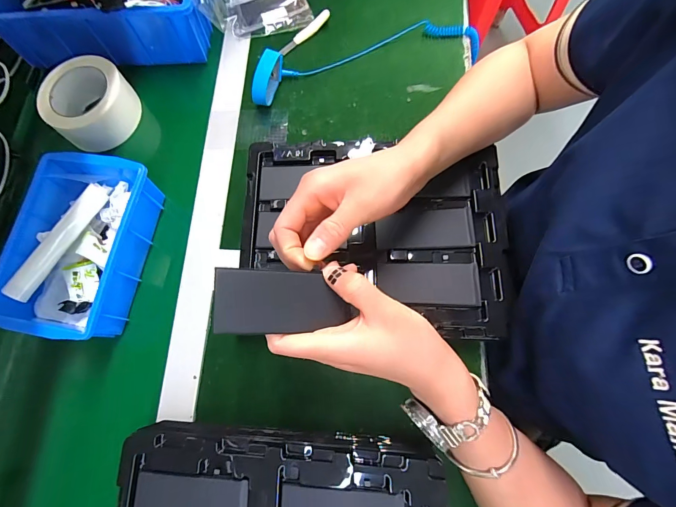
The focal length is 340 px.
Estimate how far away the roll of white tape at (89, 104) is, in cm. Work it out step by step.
Edges: (53, 69), (126, 141)
True size: about 13.7 cm
Size in the image = sqrt((126 - 53)^2 + (141 - 69)^2) = 103 px
Depth = focal length * true size / size in the image = 340 * 13.7 / 103 = 45.2 cm
